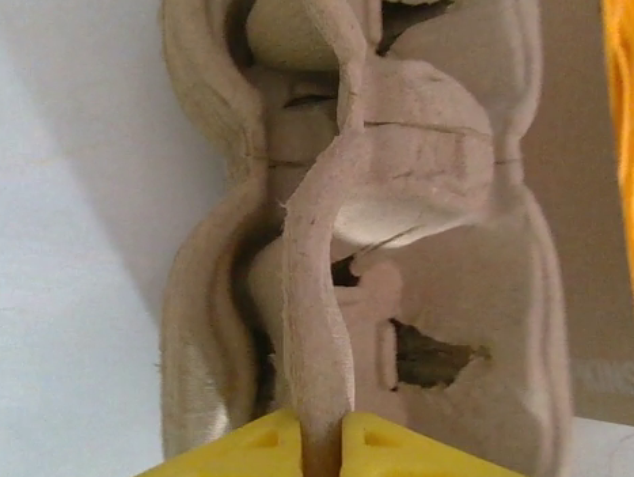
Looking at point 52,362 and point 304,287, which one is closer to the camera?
point 304,287

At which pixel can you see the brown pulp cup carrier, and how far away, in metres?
(451, 186), 0.124 metres

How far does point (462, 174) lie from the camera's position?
0.13 m

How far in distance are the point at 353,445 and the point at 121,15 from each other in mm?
177

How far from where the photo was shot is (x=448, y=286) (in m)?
0.14

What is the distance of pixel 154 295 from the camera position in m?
0.18

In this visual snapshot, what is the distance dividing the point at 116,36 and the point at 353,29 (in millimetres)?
120

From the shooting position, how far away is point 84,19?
0.19 metres

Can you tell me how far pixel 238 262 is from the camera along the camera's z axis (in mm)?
118

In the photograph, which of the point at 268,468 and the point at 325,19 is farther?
the point at 325,19

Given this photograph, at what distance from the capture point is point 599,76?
8.18 inches

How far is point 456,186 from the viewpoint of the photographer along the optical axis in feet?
0.41

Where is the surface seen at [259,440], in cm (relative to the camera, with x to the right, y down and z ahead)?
(-0.9, 3.1, 8.0)

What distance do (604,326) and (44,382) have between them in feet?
0.65

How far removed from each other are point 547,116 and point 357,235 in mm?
145

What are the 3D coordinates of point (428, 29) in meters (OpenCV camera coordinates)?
(0.031, -0.057, 0.146)

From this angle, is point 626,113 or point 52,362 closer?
point 52,362

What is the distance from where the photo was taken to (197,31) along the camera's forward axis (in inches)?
4.93
